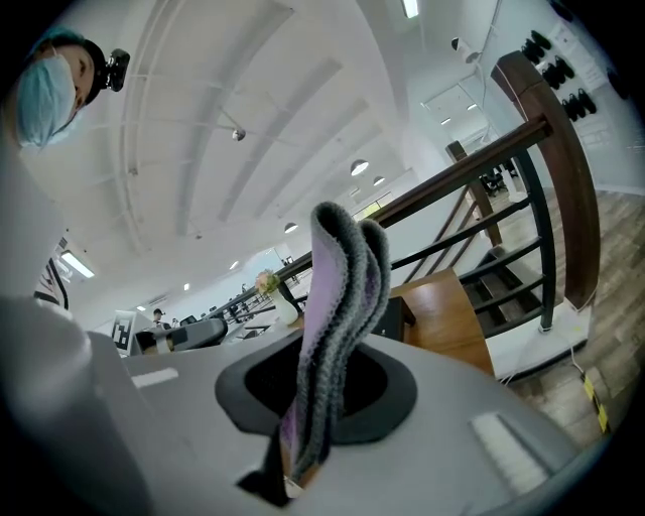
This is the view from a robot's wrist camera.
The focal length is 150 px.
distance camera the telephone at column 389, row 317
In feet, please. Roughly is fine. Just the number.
1

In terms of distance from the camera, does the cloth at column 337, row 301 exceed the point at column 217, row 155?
no

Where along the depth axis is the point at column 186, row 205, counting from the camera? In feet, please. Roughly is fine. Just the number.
11

